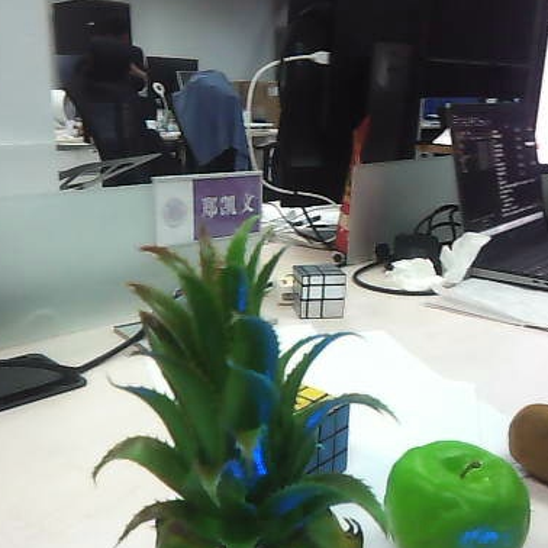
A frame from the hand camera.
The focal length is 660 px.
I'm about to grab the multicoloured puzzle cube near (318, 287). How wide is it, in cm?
around 6.6 cm
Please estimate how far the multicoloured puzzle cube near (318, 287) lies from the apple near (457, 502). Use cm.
around 49.2 cm
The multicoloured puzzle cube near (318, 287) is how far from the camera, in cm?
around 82.3 cm
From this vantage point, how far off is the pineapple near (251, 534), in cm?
around 20.3 cm
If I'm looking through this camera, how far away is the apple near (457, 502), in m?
around 0.355 m
